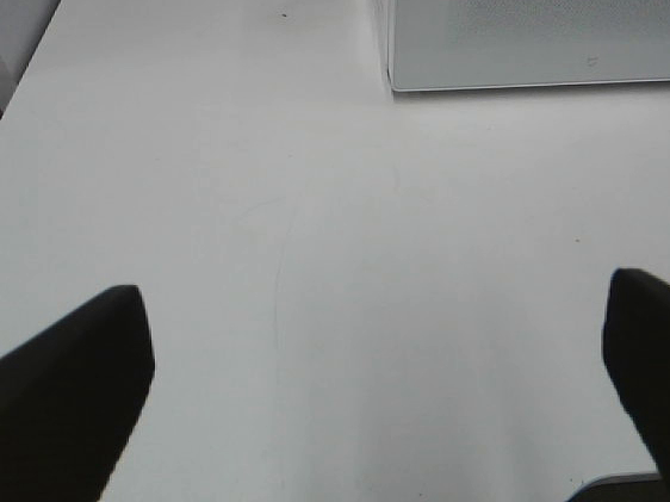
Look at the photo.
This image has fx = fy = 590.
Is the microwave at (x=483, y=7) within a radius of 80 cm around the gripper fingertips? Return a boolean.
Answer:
true
